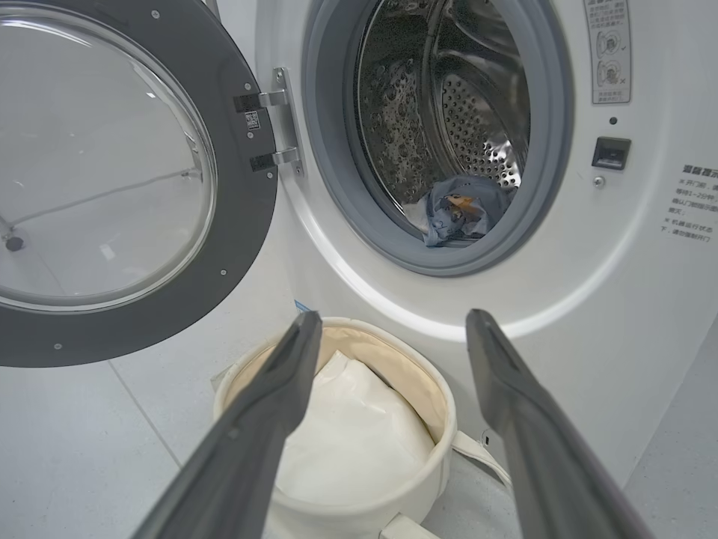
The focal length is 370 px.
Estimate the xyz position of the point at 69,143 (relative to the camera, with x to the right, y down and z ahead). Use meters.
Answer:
(-0.299, -0.131, 0.398)

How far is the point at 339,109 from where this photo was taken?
496mm

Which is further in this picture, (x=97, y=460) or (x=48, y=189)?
(x=97, y=460)

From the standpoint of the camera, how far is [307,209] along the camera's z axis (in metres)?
0.586

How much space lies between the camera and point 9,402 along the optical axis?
0.800 m

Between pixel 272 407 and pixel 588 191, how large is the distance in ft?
0.988

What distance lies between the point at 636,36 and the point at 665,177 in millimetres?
94

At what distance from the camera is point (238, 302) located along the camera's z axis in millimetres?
1050

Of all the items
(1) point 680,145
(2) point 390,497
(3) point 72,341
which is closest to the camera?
(1) point 680,145

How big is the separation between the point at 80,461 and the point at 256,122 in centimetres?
64.0

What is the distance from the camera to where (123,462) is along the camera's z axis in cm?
63.9

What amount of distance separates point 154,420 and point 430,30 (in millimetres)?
868

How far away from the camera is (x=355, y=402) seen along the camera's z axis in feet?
1.813

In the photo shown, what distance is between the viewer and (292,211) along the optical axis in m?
0.601

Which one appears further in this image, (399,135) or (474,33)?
(399,135)

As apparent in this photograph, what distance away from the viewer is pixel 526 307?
0.371 m

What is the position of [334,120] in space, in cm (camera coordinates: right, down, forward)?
(-3.3, -20.1, 49.8)
